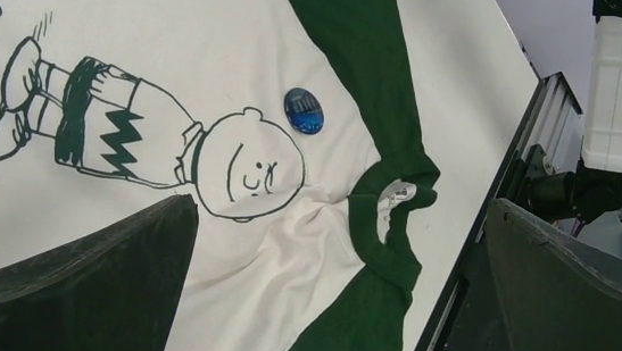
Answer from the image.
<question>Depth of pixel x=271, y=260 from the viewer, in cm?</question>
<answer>Pixel x=271, y=260 sits 37.8 cm from the camera.</answer>
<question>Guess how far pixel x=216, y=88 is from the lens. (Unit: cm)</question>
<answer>The distance from the camera to pixel x=216, y=88 is 38.5 cm.</answer>
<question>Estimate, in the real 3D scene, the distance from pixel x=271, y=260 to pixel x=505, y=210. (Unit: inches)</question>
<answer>The straight-line distance between pixel x=271, y=260 and pixel x=505, y=210 is 10.6 in.</answer>
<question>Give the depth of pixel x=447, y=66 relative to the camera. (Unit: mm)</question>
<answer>The z-distance from the camera to pixel x=447, y=66 is 603 mm.</answer>
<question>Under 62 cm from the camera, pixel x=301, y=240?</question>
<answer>Yes</answer>
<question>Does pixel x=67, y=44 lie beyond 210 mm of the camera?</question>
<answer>Yes</answer>
